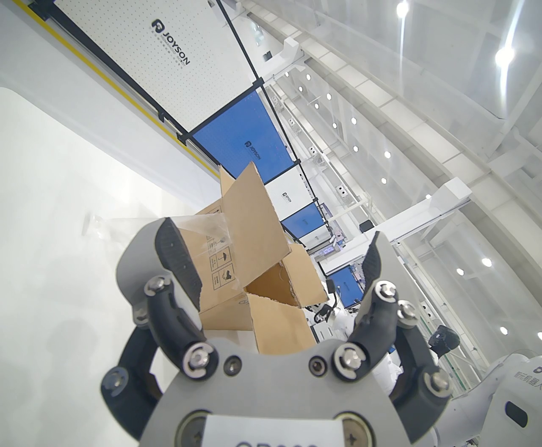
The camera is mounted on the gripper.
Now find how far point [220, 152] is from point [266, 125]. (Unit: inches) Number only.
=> 29.1
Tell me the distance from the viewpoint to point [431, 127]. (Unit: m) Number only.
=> 7.425
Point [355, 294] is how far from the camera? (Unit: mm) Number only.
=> 7484
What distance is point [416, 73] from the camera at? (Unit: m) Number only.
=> 7.217
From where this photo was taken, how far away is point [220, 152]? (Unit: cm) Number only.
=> 281.2
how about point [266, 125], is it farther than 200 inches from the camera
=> nope
